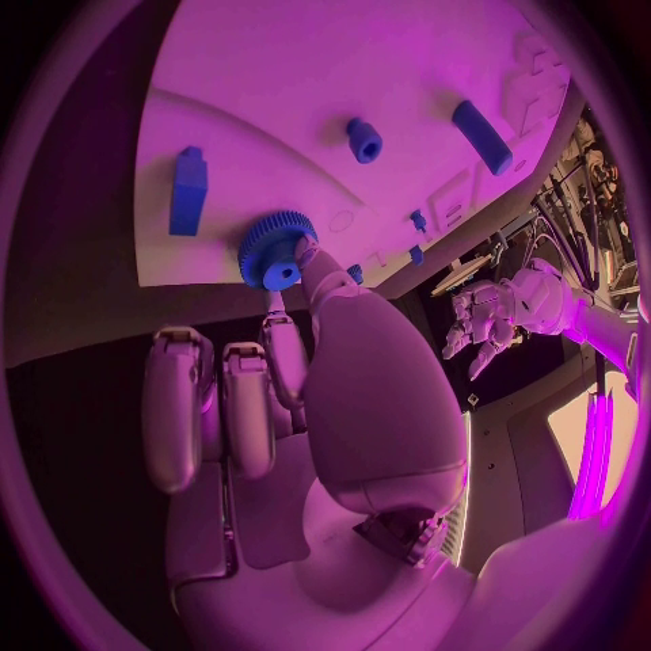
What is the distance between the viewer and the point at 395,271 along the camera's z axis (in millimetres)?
359

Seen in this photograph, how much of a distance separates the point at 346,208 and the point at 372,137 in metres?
0.080

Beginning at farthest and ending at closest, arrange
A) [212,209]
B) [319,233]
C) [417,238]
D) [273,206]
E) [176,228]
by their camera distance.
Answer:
[417,238] → [319,233] → [273,206] → [212,209] → [176,228]

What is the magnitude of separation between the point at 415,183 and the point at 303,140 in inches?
4.52

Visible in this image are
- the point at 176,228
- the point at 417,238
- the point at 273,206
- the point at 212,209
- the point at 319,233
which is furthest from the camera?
the point at 417,238

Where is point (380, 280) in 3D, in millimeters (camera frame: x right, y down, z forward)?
(124, -75, 364)

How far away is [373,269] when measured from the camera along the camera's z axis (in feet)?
0.947

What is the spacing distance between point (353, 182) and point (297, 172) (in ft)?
0.119

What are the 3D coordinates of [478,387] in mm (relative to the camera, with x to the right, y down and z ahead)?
(2377, 751, 2102)

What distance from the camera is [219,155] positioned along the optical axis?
0.063 m

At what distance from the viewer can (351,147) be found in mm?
67

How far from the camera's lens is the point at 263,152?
73 mm

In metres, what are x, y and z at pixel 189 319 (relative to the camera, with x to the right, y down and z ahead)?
(-0.153, -0.005, 0.181)

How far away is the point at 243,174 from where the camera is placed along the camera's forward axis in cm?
7.8

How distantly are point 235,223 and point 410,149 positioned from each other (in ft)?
0.399

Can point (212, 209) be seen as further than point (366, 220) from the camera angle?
No

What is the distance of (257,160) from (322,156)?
0.109ft

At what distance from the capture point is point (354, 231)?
174 millimetres

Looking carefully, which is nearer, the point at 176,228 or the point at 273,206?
the point at 176,228

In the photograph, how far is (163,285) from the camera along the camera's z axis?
11.6 cm

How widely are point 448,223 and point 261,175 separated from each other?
0.871 feet

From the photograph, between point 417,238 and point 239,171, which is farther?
point 417,238

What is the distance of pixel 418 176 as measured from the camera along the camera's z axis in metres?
0.121
